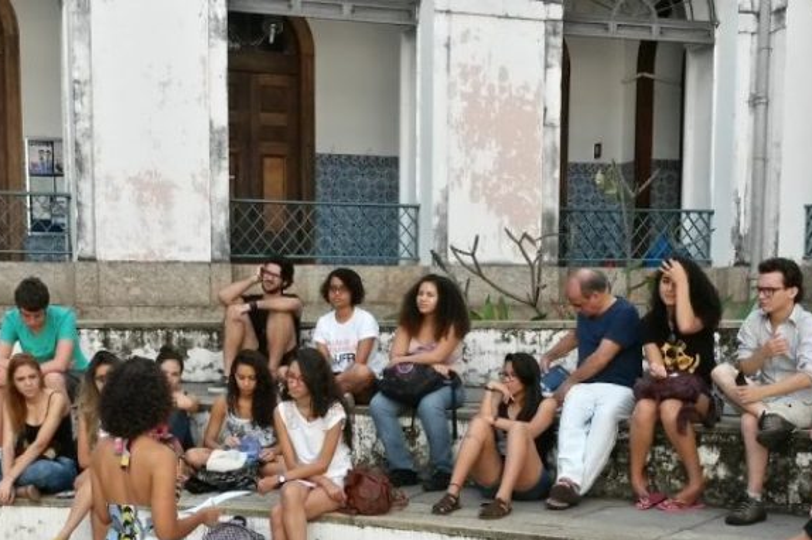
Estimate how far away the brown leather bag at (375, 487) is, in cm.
657.0
